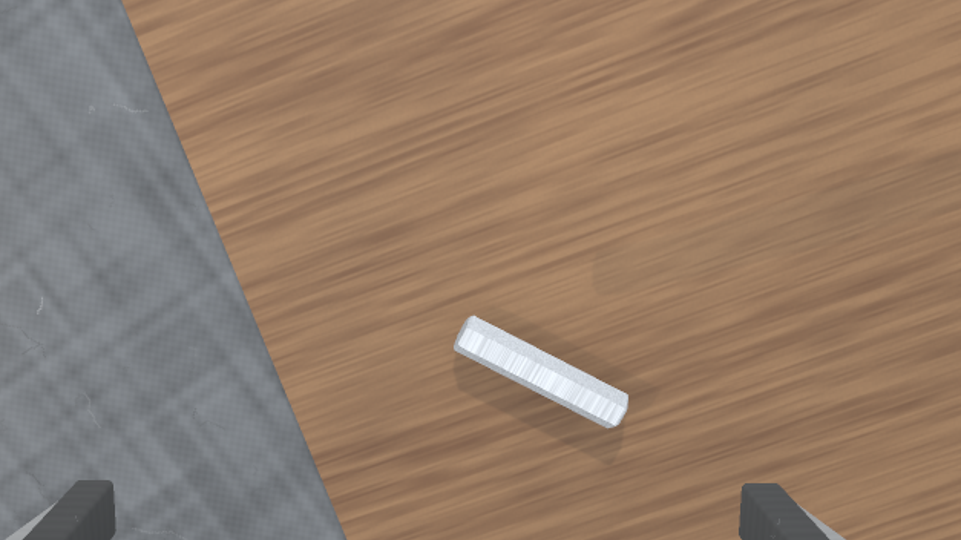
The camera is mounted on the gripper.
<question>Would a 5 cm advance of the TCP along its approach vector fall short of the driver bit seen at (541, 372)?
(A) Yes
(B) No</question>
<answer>A</answer>
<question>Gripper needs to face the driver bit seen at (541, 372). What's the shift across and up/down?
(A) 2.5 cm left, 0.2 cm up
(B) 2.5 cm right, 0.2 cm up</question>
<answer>B</answer>
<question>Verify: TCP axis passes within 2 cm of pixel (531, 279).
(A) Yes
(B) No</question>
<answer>B</answer>
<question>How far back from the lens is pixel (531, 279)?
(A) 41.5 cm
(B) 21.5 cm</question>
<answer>B</answer>
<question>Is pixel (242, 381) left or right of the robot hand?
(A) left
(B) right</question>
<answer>A</answer>
